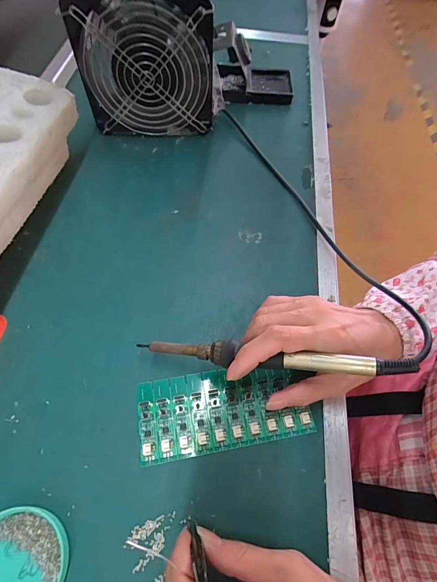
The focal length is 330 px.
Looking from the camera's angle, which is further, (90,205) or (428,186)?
(428,186)

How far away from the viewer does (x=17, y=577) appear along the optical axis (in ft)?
0.693

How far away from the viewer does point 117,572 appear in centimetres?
21.5

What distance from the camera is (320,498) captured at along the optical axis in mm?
240

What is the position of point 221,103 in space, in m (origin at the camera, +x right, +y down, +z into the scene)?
(0.004, -0.242, 0.419)

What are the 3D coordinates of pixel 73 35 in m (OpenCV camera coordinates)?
(-0.149, -0.262, 0.333)

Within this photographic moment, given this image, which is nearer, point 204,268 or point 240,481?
point 240,481

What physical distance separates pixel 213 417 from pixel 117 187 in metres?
0.289

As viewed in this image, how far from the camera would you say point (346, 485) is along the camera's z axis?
0.244 metres

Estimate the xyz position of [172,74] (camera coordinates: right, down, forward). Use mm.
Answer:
(-52, -244, 367)

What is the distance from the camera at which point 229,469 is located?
249mm

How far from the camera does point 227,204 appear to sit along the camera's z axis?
38.7cm

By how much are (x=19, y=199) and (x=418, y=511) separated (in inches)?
18.66

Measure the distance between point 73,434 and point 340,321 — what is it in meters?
0.227

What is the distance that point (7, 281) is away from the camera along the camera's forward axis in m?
0.321

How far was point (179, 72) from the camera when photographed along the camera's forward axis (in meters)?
0.367

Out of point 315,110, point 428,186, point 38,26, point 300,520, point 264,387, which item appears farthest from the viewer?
point 428,186

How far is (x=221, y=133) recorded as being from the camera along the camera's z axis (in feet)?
1.458

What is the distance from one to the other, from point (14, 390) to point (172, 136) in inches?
13.78

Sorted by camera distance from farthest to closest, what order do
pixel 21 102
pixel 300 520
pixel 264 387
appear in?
pixel 21 102, pixel 264 387, pixel 300 520

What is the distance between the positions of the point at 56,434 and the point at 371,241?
4.911 feet

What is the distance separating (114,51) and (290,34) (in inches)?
16.02

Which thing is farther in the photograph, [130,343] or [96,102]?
[96,102]
